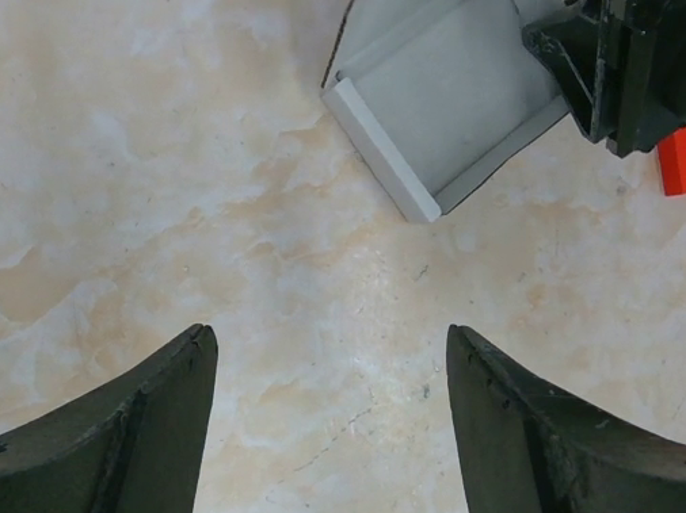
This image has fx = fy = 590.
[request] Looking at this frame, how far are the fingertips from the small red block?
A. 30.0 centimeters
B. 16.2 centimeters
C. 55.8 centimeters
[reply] A
